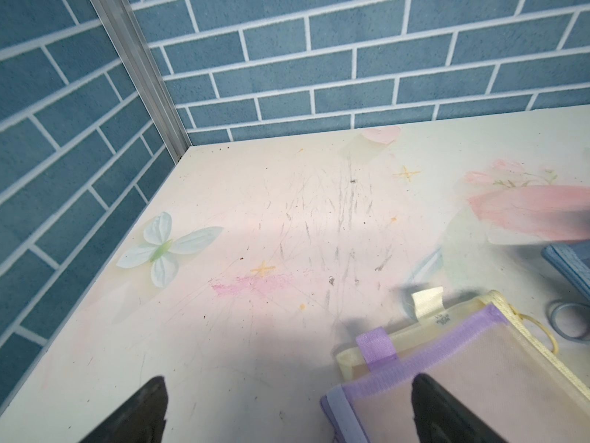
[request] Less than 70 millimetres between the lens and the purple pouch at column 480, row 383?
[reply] no
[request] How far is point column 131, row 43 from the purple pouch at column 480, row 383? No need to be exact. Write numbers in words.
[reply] five hundred twenty-four millimetres
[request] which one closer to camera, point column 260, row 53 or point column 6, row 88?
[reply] point column 6, row 88
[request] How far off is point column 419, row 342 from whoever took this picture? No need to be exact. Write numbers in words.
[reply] one hundred sixty-seven millimetres
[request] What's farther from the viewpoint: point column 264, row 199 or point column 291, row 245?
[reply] point column 264, row 199
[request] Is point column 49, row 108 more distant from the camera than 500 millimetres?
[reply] no
